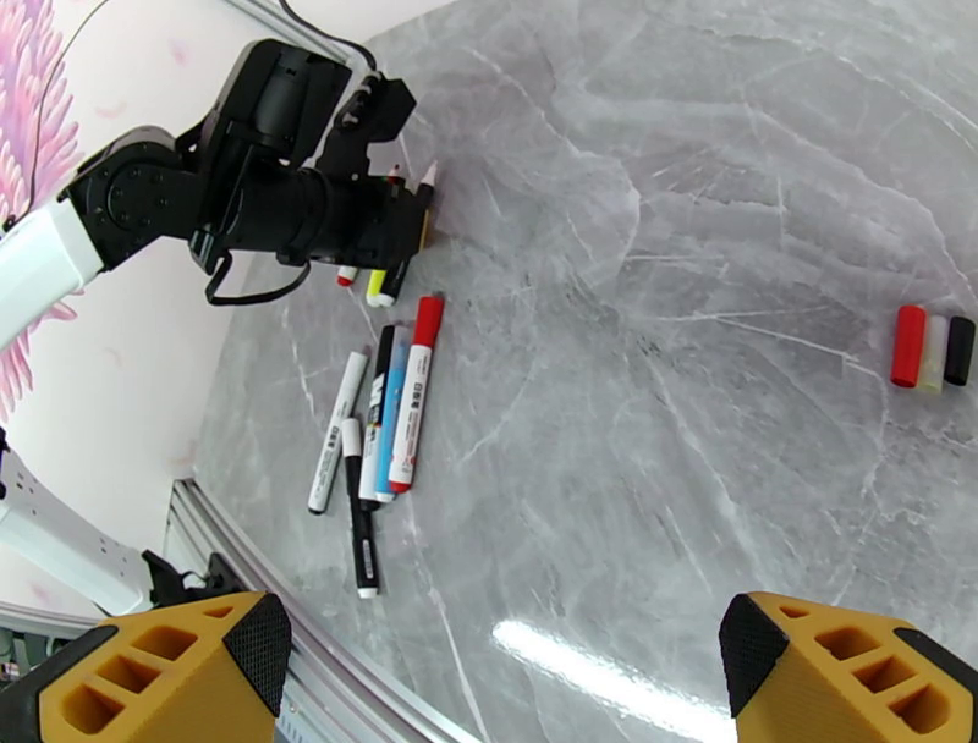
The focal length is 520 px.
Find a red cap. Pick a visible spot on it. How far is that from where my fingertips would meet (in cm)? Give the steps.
Where the fingertips would meet: pixel (513, 631), depth ≈ 9.0 cm
Red cap: pixel (428, 320), depth ≈ 38.0 cm
Ahead = object depth - fingertip depth = 38.0 - 9.0 = 29.0 cm
Right of the fingertips ≈ -5.6 cm
Down from the fingertips ≈ -8.9 cm
Straight-line distance = √(ahead² + right² + down²) = √(29.0² + (-5.6)² + (-8.9)²) = 30.8 cm
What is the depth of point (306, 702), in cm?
38.2
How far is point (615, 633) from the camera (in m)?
0.25
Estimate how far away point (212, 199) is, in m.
0.23
